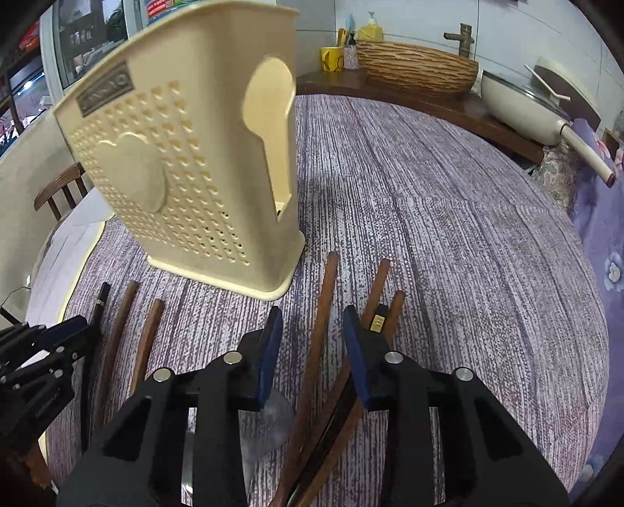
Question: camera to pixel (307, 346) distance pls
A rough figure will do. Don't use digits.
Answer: thirteen centimetres

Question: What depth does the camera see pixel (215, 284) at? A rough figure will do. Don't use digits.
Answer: sixteen centimetres

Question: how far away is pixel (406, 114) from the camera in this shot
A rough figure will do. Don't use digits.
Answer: thirty-seven centimetres

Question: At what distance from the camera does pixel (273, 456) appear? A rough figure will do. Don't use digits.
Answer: nine centimetres

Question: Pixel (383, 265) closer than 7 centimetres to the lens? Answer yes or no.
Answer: no

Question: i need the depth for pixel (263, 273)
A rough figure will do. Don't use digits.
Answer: thirteen centimetres

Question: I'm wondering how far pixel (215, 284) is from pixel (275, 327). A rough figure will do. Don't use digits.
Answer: eight centimetres

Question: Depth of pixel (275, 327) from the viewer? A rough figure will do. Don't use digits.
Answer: ten centimetres

